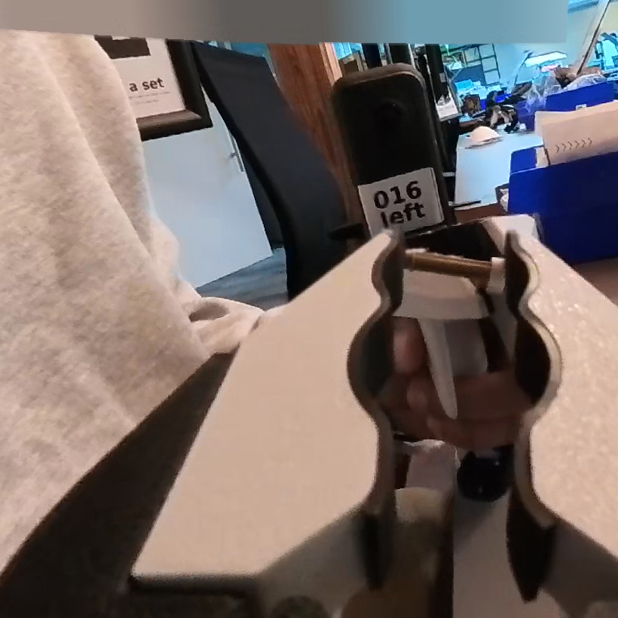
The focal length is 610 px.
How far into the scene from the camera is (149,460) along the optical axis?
0.276 feet

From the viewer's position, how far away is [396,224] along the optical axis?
0.303 meters

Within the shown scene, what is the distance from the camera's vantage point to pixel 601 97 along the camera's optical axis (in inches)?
70.98

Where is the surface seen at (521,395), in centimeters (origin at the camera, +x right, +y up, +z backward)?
(8.9, -3.5, -23.6)

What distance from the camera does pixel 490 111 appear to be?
8.827ft

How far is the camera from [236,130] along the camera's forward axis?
1.167m

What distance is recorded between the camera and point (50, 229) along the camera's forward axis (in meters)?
0.260

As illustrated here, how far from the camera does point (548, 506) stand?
0.220ft

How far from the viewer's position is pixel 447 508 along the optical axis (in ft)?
0.961

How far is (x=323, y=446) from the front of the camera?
81 mm
